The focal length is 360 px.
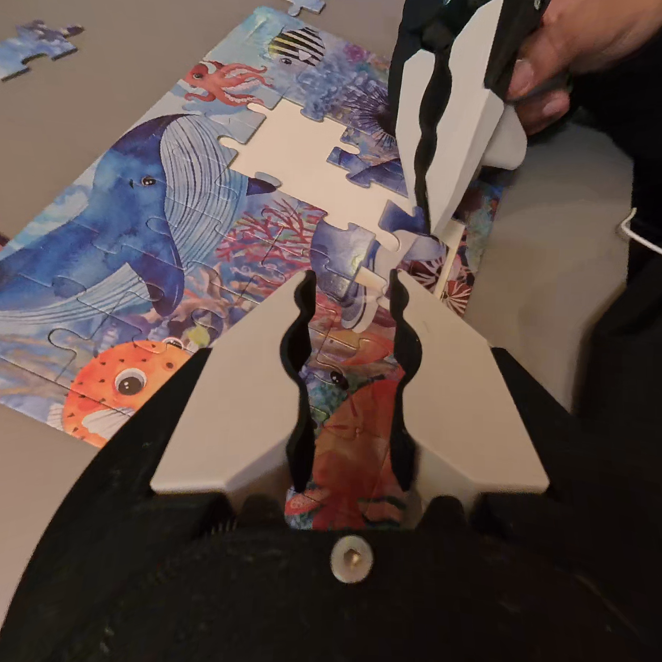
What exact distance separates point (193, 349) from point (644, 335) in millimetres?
217

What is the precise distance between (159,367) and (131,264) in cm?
5.5

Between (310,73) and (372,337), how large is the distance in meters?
0.20

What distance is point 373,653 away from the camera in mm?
44

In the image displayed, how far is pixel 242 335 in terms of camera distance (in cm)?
10.2

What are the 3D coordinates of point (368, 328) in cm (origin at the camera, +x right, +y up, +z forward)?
(2.0, 0.2, 18.2)

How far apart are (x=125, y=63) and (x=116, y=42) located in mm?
20

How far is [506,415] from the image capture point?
0.07 m

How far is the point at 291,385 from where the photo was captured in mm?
85

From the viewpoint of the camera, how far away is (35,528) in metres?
0.14

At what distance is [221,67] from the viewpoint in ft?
0.77

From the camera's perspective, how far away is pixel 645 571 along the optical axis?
5.1 cm

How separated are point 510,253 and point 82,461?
0.23m

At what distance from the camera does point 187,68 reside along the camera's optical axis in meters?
0.23

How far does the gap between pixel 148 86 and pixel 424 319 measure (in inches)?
9.31

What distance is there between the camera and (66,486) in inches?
5.87

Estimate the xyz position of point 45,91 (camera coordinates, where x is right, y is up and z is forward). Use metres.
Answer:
(-0.163, 0.139, 0.215)

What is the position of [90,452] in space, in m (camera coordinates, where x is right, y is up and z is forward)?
(-0.094, -0.047, 0.154)
